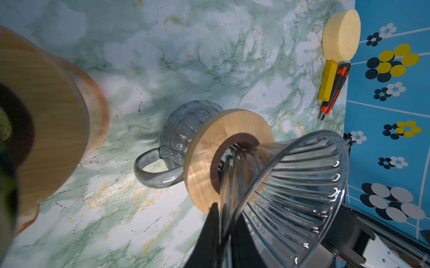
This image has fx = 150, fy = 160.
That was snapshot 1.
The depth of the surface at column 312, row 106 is 381mm.
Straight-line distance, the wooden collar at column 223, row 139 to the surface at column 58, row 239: 221mm.
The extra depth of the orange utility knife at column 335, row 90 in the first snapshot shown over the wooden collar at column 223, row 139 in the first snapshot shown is 261mm.
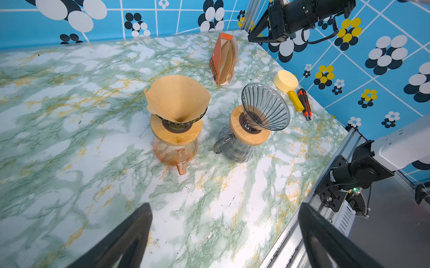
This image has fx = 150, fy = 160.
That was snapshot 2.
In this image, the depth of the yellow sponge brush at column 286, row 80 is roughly 631mm.
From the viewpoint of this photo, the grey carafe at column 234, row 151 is 367mm away.
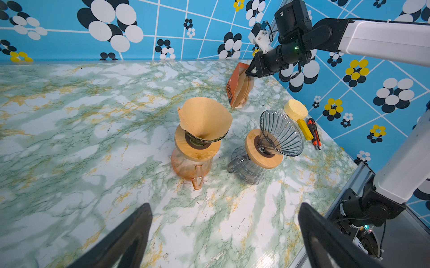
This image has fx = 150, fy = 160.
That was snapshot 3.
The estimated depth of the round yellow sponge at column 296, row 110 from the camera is 659mm.
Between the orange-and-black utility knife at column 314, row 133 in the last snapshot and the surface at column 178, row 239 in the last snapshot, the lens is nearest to the surface at column 178, row 239 in the last snapshot.
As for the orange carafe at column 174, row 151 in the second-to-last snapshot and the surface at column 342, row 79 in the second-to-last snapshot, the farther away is the surface at column 342, row 79 in the second-to-last snapshot.
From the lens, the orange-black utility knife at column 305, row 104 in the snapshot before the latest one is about 615mm away.
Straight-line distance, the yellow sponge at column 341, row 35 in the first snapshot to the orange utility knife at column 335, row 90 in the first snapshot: 125mm.
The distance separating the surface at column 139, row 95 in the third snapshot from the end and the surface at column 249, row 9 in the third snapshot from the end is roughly 206mm.
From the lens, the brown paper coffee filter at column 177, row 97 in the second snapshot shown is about 287mm away.
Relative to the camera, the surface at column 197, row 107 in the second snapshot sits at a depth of 284mm.
